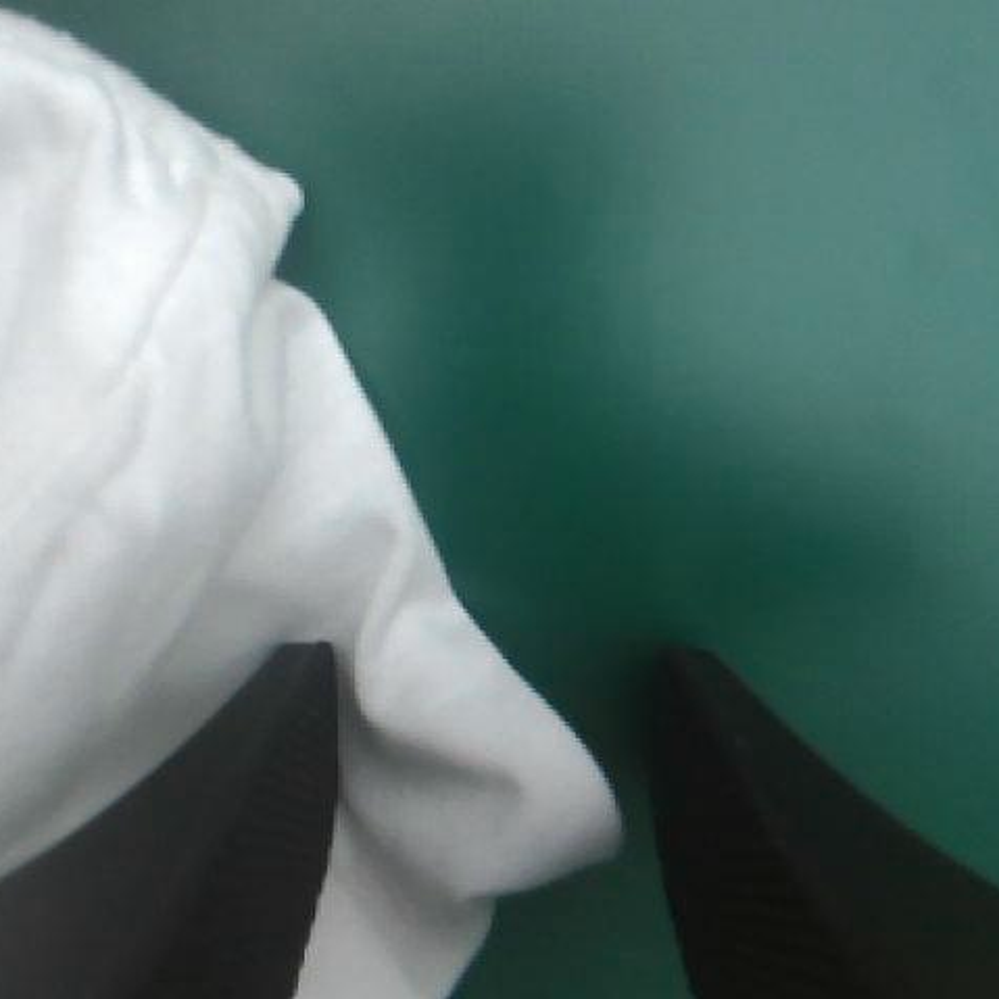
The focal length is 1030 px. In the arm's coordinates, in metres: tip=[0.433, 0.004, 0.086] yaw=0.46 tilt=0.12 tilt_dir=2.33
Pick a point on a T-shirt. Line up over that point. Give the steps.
T-shirt: pixel (486, 770)
Spot straight below the gripper: (494, 719)
Gap right in the image ≈ -0.001 m
Gap up in the image ≈ -0.006 m
Image right, in the arm's axes = (cos(yaw), sin(yaw)) = (cos(0.46), sin(0.46)) = (0.896, 0.444)
Image up, in the arm's axes = (-sin(yaw), cos(yaw)) = (-0.444, 0.896)
Move = gap right · image right + gap up · image up = -0.001 · (0.896, 0.444) + (-0.006) · (-0.444, 0.896) = (0.002, -0.006) m
New position = tip + move = (0.433, 0.004) + (0.002, -0.006) = (0.435, -0.002) m
Distance to move = √(0.002² + (-0.006)²) = 0.006 m
Lined up already (within 0.02 m)? 0.006 < 0.02, so yes
